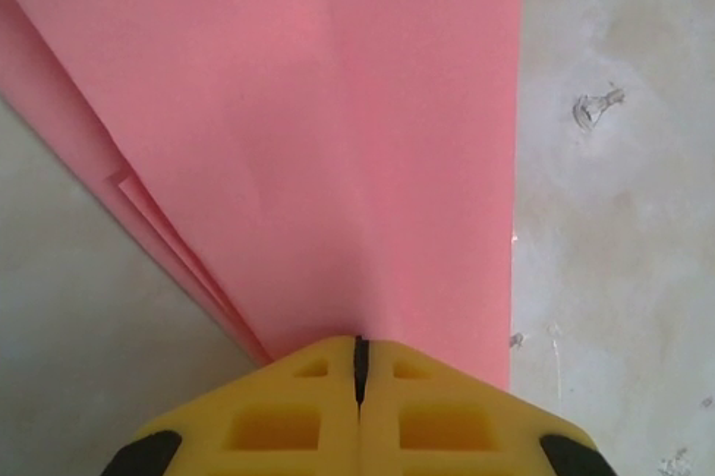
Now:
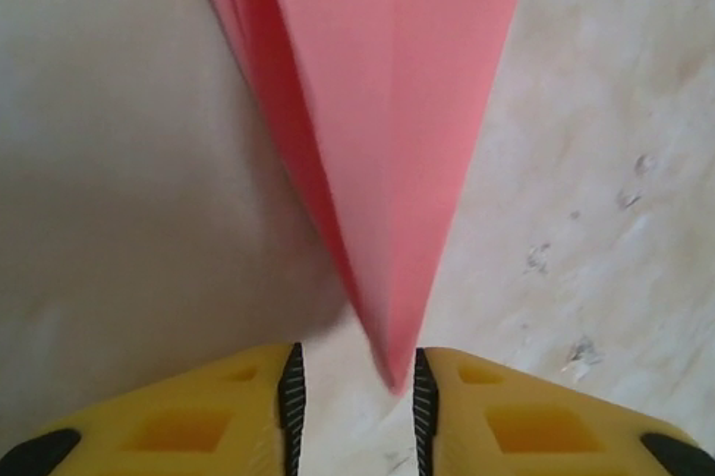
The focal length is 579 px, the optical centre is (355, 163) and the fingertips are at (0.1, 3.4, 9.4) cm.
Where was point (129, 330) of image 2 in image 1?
out of view
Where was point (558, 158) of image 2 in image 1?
[662, 354]
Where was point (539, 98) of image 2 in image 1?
[613, 307]
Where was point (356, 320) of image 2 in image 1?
out of view
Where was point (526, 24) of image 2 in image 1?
[570, 241]
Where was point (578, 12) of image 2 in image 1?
[628, 199]
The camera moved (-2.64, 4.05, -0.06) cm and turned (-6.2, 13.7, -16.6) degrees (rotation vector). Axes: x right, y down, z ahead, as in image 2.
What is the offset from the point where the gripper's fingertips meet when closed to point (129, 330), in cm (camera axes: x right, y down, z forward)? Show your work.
Same point in image 1: out of view, so can't triangulate
Estimated depth ≈ 8.7 cm
Right of the camera = (x − centre x) × depth / focal length = (129 − 355) × 8.7 / 579 = -3.4 cm
Down from the camera = (y − centre y) × depth / focal length = (330 − 163) × 8.7 / 579 = 2.5 cm
Offset = (right, down, depth) − fingertips = (-3.4, 2.5, 8.7) − (0.1, 3.4, 9.4) = (-3.5, -0.9, -0.7) cm
Between the fingers? maybe
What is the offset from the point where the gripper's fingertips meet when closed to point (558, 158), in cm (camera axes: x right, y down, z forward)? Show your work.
Same point in image 1: (662, 354)
Lens distortion: small
Without the rotation = (662, 354) rotated by (6.2, -13.7, 16.6) degrees = (447, 327)
Parallax in y = 327 − 158 = 169 px
Pixels from centre = 327 − 163 = 164 px
Depth = (focal length × move down − pixels from centre × move ahead) / parallax = (579 × 4.05 − 164 × (-0.06)) / 169 = (2344.95 − (-9.84)) / 169 = 2354.79 / 169 = 13.9 cm
Right of the camera = (x − centre x) × depth / focal length = (558 − 355) × 13.9 / 579 = 4.9 cm
Down from the camera = (y − centre y) × depth / focal length = (158 − 163) × 13.9 / 579 = -0.1 cm
Offset = (right, down, depth) − fingertips = (4.9, -0.1, 13.9) − (0.1, 3.4, 9.4) = (4.8, -3.5, 4.5) cm
Between the fingers? no
